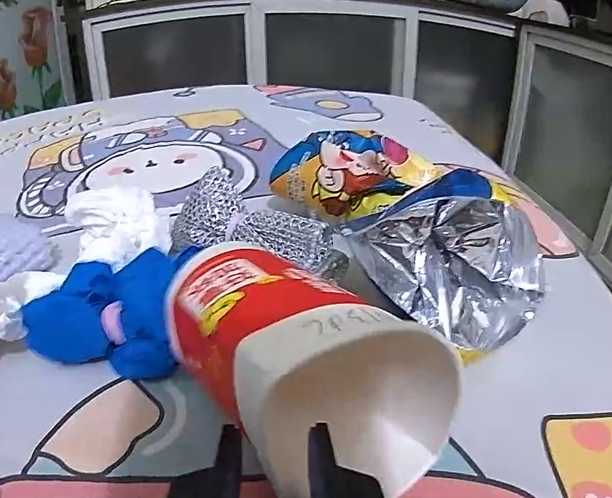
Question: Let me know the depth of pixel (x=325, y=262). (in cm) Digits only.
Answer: 19.8

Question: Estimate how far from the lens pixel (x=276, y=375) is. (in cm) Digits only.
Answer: 10.1

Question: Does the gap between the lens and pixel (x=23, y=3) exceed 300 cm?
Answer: Nope.

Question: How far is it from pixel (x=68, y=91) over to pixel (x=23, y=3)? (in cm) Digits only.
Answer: 64.5

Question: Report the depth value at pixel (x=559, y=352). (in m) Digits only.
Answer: 0.191

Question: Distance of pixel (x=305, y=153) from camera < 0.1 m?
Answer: Nope.

